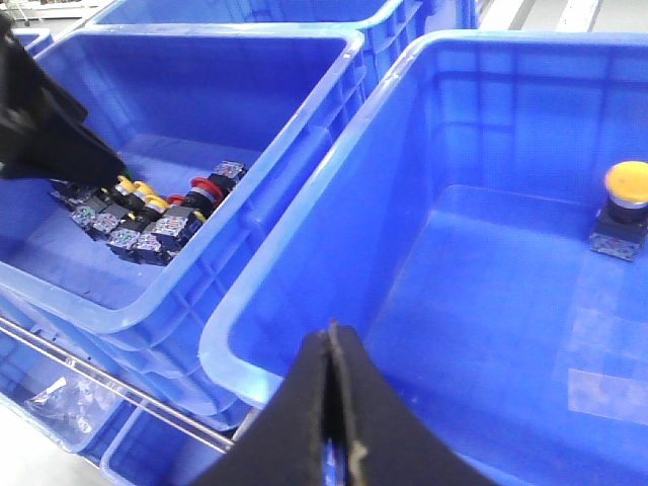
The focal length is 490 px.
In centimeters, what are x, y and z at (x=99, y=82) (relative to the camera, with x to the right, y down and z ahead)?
(-29.7, -19.5, 65.0)

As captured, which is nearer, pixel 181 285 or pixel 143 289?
pixel 181 285

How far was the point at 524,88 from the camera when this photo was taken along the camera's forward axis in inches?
14.70

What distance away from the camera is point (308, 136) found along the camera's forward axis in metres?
0.36

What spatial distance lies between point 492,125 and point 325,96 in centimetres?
14.5

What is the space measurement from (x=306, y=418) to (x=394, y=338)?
1.072 ft

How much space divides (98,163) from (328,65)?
0.720ft

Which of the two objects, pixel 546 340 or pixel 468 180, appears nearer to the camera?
pixel 546 340

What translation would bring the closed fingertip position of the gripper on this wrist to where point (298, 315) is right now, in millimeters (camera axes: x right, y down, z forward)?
(-19, 18, 183)

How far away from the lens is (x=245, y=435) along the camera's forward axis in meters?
0.07

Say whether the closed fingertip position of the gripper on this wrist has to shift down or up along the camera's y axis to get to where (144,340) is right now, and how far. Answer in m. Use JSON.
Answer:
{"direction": "down", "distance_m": 0.029}

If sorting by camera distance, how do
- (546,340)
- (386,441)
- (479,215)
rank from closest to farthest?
(386,441) → (546,340) → (479,215)

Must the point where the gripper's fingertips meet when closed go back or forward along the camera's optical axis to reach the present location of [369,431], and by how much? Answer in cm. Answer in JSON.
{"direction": "back", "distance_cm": 4.4}

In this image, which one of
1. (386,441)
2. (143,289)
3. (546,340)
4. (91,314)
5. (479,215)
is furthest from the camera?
(143,289)

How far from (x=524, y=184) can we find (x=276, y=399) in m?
0.41

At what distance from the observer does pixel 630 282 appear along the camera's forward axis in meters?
0.37

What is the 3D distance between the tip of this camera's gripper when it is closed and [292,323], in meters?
0.18

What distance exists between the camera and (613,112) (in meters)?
0.35

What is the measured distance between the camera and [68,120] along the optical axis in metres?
0.30

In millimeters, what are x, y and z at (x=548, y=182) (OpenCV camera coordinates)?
(189, -43, 428)

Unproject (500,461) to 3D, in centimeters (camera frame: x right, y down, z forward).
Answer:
(11.0, 14.6, 32.0)

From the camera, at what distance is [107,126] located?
68.0 cm

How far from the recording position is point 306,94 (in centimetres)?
48.9

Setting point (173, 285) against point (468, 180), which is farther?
point (468, 180)

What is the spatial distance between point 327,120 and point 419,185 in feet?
0.35

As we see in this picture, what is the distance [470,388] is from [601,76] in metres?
0.23

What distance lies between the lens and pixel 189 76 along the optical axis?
21.97 inches
